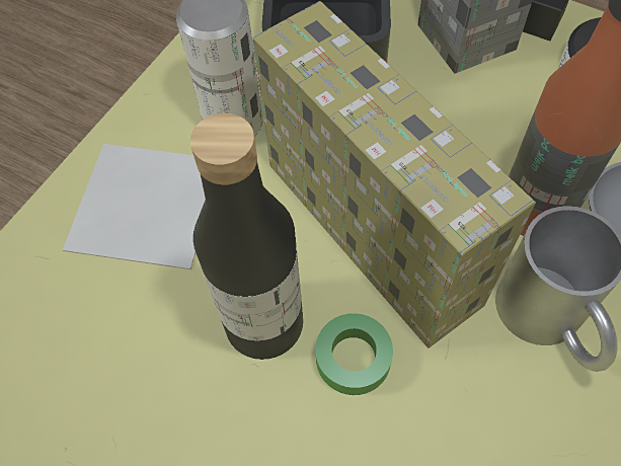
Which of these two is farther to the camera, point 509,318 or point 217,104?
point 217,104

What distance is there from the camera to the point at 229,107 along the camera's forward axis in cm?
55.8

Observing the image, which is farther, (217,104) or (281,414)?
(217,104)

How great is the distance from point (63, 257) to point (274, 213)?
0.26 m

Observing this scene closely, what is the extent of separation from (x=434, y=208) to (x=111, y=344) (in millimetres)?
272

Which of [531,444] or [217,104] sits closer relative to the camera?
[531,444]

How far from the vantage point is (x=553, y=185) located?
0.49m

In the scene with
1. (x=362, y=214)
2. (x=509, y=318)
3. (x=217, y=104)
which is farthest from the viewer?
(x=217, y=104)

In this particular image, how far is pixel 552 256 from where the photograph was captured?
1.701 ft

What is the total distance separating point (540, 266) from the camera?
53.5 centimetres

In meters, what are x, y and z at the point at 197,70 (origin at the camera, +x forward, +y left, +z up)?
(0.526, 0.087, 0.124)

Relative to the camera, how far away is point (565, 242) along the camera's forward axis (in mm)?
497

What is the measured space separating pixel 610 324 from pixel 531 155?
128mm

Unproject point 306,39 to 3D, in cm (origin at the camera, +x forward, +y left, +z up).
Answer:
(45.9, 0.3, 12.9)

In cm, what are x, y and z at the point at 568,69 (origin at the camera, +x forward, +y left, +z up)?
(42.7, -16.0, 10.2)

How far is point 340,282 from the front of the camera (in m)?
0.54

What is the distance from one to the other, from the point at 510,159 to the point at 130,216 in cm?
32.5

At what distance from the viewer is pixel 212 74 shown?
0.52 m

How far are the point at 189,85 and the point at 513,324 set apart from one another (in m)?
0.36

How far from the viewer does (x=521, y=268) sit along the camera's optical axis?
45.9 centimetres

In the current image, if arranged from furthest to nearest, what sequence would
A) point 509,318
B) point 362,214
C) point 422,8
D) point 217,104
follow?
point 422,8 > point 217,104 > point 509,318 > point 362,214

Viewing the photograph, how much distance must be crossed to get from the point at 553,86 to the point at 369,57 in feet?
0.39

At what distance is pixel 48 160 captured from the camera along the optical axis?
1.74 metres
